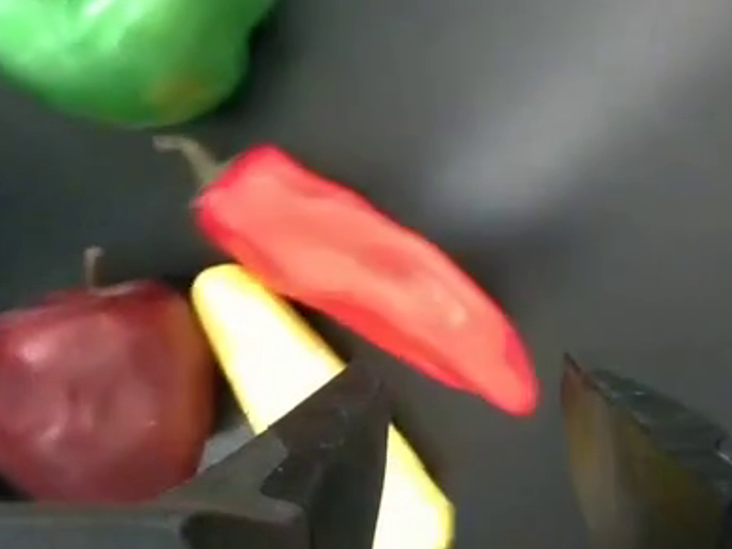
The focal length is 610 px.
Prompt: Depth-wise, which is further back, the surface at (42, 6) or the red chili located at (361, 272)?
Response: The red chili located at (361, 272)

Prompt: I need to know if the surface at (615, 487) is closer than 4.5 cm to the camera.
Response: No

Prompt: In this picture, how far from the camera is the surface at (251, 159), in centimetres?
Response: 19.2 cm

